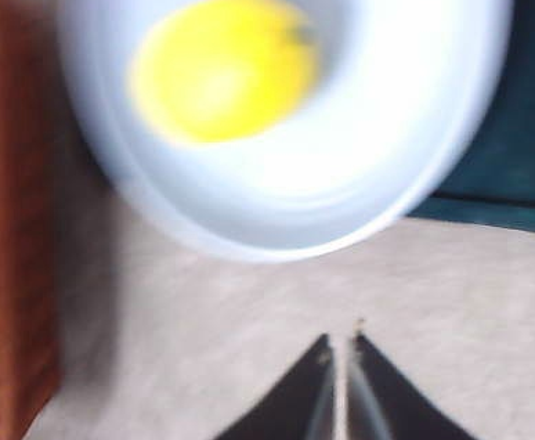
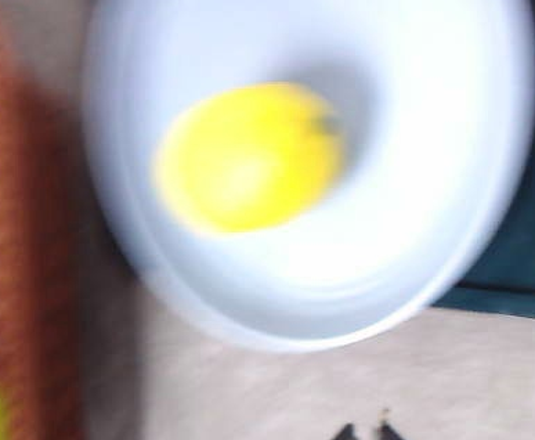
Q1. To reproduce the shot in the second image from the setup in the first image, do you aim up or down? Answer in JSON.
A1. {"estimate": "up"}

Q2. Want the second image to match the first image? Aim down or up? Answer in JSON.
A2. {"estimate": "down"}

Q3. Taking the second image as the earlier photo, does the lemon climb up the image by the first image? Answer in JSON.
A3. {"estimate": "yes"}

